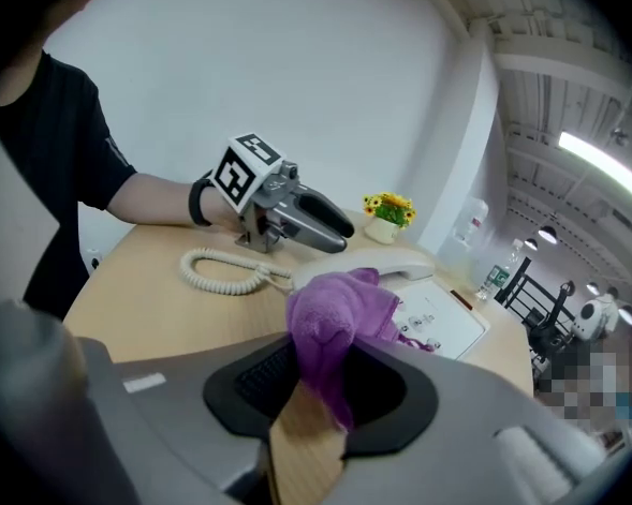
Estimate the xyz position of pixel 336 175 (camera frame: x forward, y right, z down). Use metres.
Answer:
(0.868, 0.113, -0.441)

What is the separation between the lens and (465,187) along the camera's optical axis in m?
0.985

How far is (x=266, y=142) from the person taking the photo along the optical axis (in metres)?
0.202

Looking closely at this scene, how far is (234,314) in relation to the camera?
5.79 inches

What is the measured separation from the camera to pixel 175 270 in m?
0.166

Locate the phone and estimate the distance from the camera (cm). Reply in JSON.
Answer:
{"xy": [436, 313], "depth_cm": 14.8}

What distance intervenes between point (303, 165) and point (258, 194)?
0.709m

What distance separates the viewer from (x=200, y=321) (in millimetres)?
127

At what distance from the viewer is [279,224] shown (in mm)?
208

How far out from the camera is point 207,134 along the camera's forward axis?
56.6 cm

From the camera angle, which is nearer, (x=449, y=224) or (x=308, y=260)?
(x=308, y=260)

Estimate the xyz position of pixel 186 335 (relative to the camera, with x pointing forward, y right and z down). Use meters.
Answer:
(0.110, -0.113, 0.070)

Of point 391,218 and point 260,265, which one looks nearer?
point 260,265

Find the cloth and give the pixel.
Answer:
(328,320)

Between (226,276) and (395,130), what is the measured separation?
1.196 metres

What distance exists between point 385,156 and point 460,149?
0.559 meters

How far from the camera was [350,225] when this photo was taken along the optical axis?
0.233m

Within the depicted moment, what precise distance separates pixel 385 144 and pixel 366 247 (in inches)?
32.60

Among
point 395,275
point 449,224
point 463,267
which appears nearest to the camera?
point 395,275
